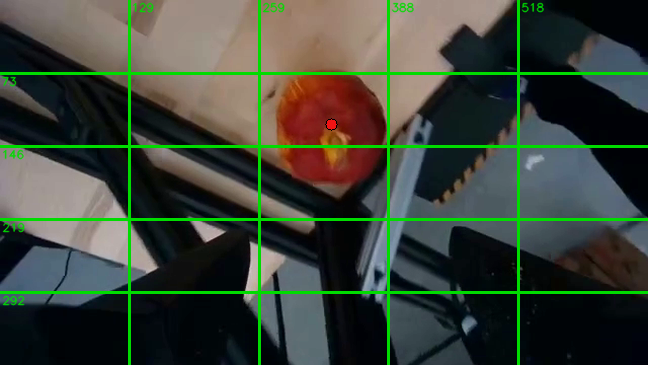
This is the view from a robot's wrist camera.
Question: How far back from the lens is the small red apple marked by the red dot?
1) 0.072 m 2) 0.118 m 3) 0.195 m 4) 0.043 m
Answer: 3

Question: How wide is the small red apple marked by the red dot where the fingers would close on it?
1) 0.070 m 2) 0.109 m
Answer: 1

